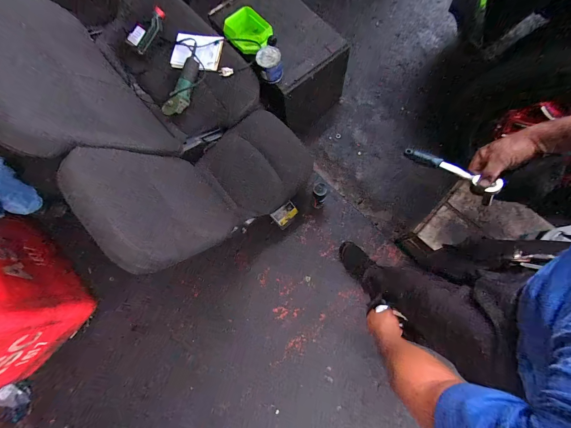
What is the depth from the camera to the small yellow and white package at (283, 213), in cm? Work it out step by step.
Edges: (275, 223), (296, 207)
Real span across the line of sight: about 12.6 cm
Span in pixels = sqrt((296 - 275)^2 + (223 - 207)^2) = 26 px
Focal length: about 250 px
Depth = focal length * real span / span in pixels = 250 * 12.6 / 26 = 121.2 cm
